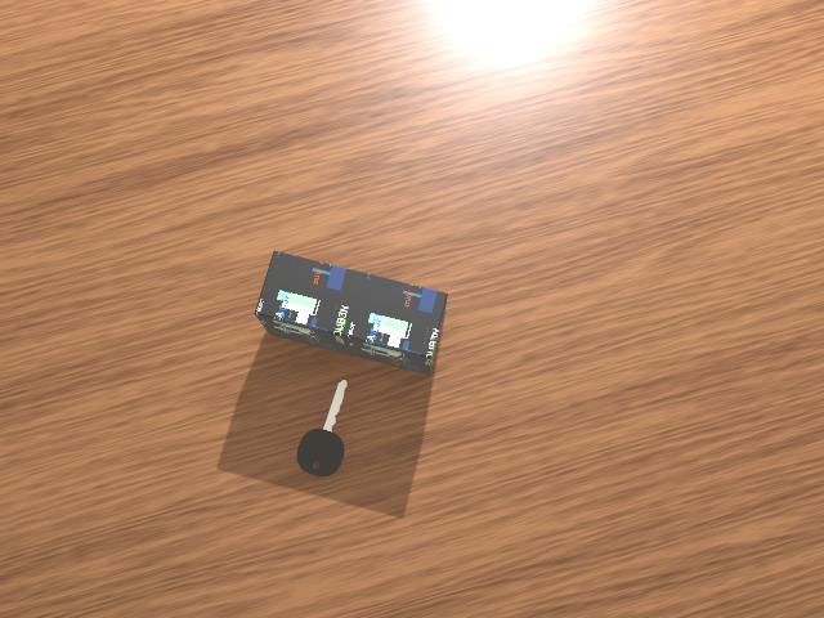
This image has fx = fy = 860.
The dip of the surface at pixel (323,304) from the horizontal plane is 0 degrees.
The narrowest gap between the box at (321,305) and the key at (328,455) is 0.6 in.
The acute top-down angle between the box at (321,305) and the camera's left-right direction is 14 degrees.
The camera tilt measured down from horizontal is 76 degrees.
